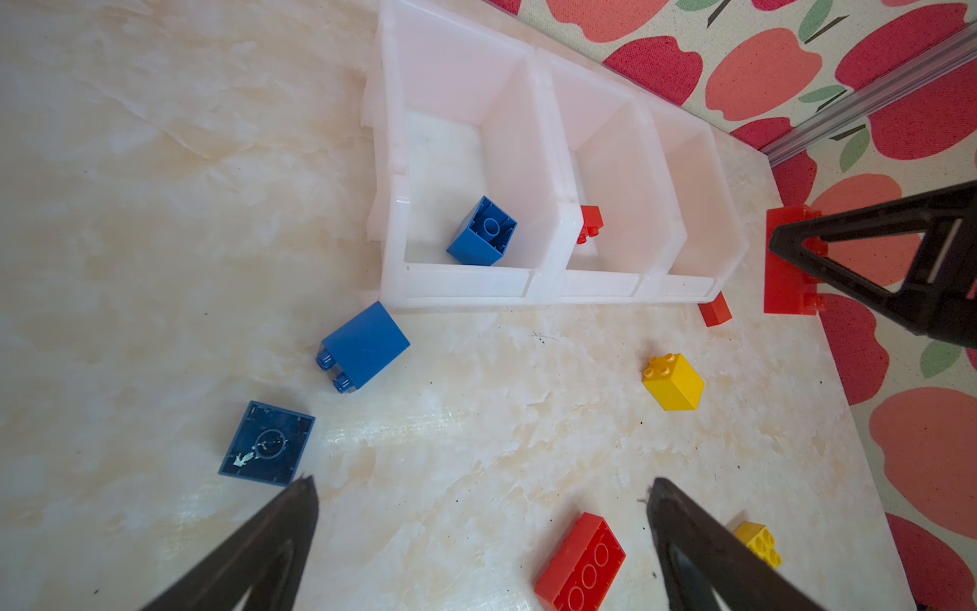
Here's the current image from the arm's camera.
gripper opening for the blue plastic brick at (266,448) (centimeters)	3
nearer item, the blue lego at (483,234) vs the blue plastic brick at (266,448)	blue plastic brick
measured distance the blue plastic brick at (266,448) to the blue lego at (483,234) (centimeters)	17
